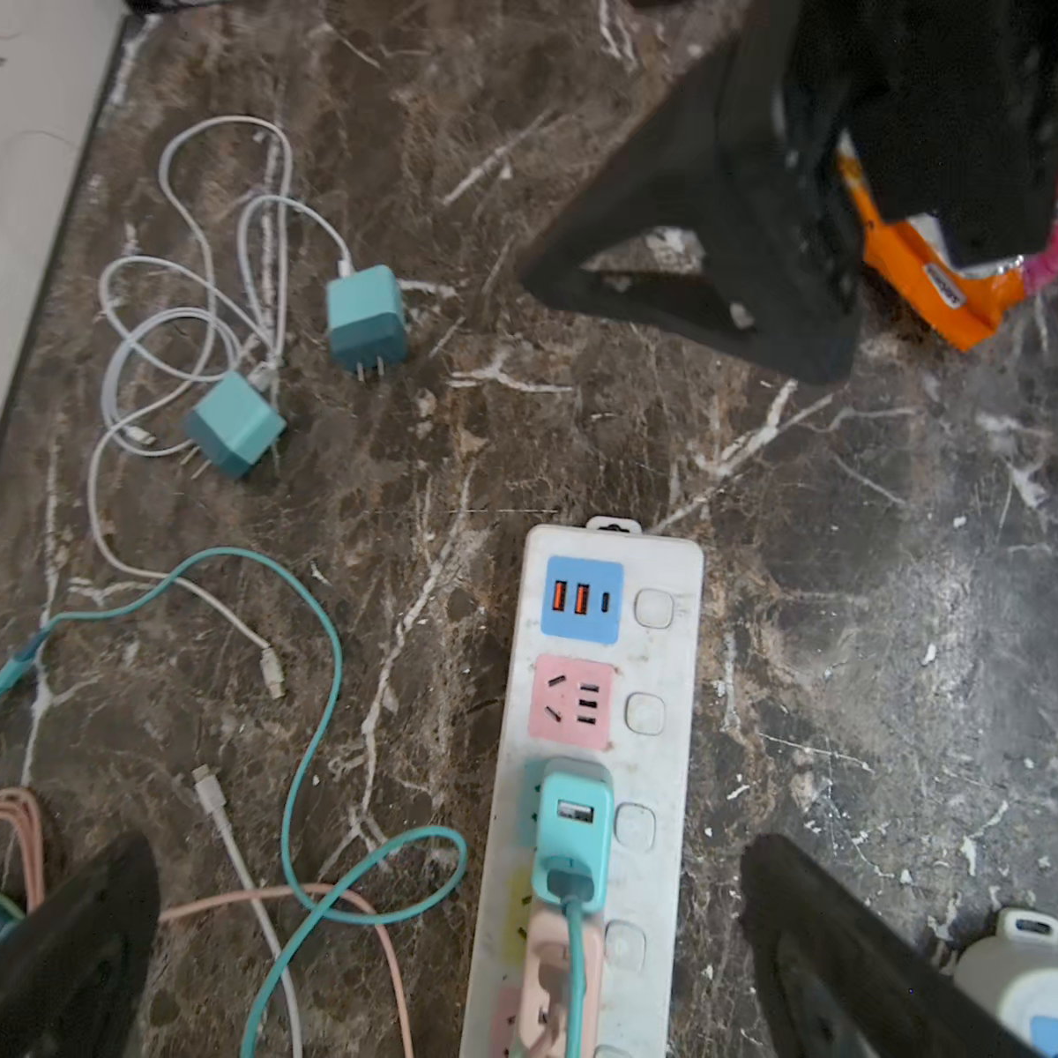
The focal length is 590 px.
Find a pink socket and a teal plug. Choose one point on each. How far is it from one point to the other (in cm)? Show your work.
Pink socket: pixel (571, 703), depth ≈ 25.7 cm
Teal plug: pixel (571, 830), depth ≈ 20.6 cm
Difference in the image plane ≈ 2.9 cm
Depth difference = 25.7 - 20.6 = 5.1 cm
Straight-line distance = √(difference in the image plane² + depth difference²) = √(2.9² + 5.1²) = 5.9 cm
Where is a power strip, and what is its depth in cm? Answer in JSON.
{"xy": [666, 659], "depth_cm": 25.1}
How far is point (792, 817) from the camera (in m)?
0.254
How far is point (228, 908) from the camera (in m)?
0.307
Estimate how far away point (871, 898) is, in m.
0.241
